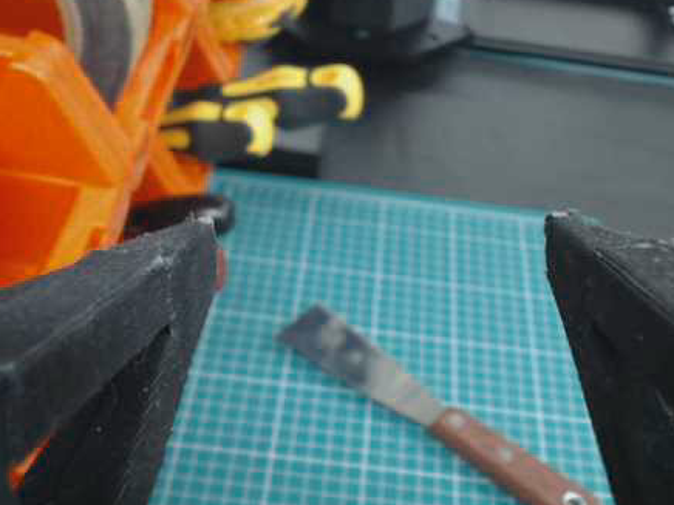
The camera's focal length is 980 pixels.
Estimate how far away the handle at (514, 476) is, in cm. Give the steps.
Actual size ≈ 2.3 cm
Edges: (506, 490), (530, 454)
Size in the image = √((530 - 506)² + (490 - 454)²) = 43 px
Distance = focal length · actual size / size in the image = 980 · 2.3 / 43 = 52.4 cm
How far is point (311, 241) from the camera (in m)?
0.66
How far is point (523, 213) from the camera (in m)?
0.72
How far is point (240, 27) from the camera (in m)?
0.56
